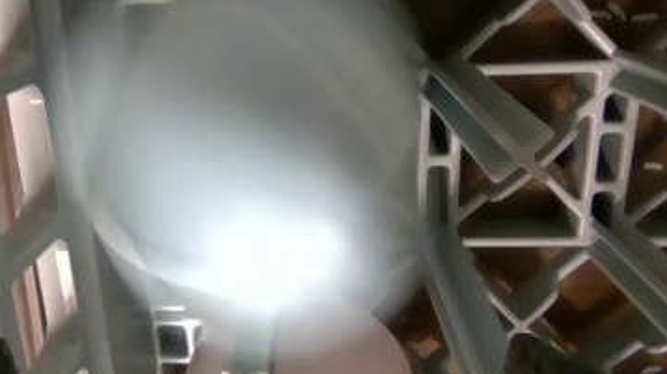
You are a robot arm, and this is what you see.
Seen from the camera, the spot at pixel <259, 341> lies at a depth of 135 mm.
The estimated depth of the spot at pixel <418, 209> from the camera is 195 mm.
Weighing the spot at pixel <623, 333> against the spot at pixel <21, 34> for camera distance, the nearer is the spot at pixel <21, 34>.
From the camera's viewpoint, the farther of the spot at pixel <263, 66> and the spot at pixel <53, 311> is the spot at pixel <53, 311>.
The distance between the lens and the spot at pixel <509, 103> is 132 mm.
